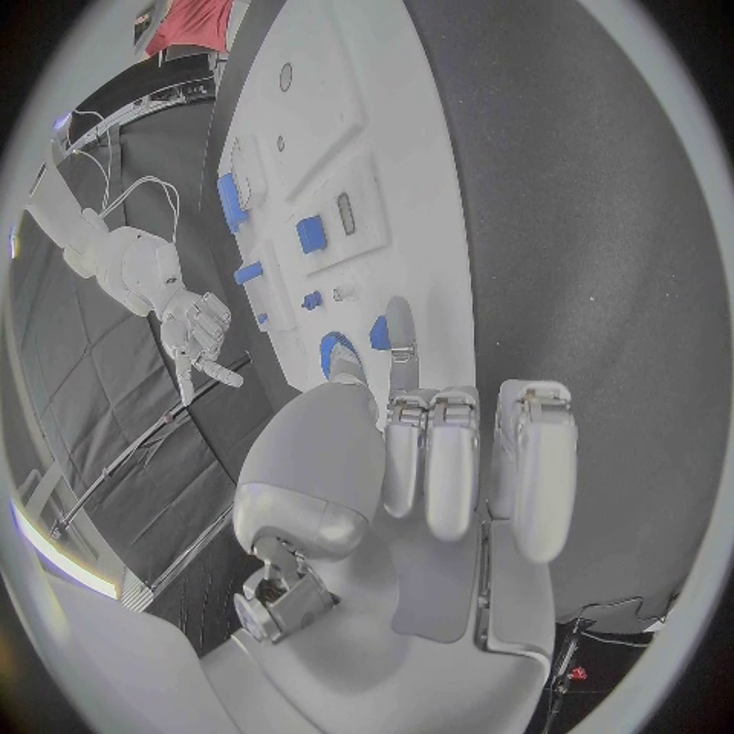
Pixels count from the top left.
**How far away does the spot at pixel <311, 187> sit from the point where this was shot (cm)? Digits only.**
15.0

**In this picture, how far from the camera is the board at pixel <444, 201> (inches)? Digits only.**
3.7

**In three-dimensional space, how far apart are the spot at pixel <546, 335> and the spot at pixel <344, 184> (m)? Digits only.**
0.146

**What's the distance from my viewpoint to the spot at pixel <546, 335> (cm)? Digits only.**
9.0

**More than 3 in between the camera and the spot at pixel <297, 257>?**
yes

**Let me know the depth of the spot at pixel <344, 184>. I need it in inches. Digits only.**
4.8

